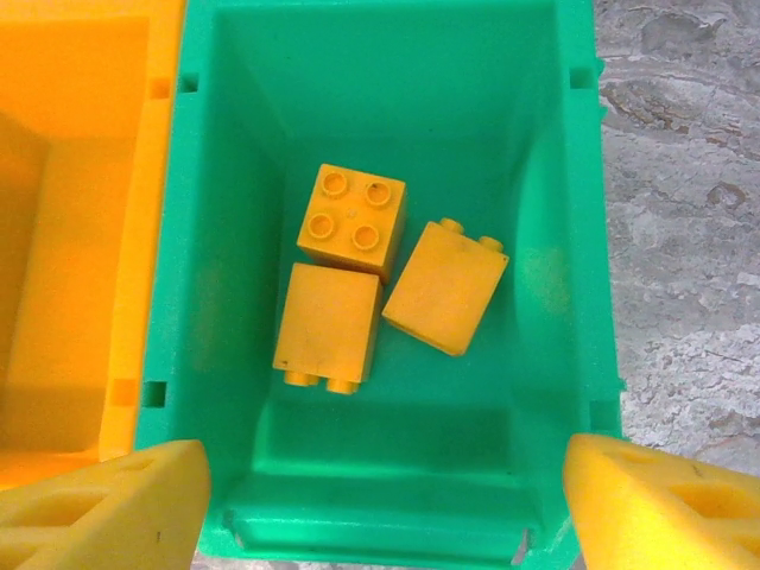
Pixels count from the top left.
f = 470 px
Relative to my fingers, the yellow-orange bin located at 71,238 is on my left.
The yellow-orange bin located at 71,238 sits 21 cm from the camera.
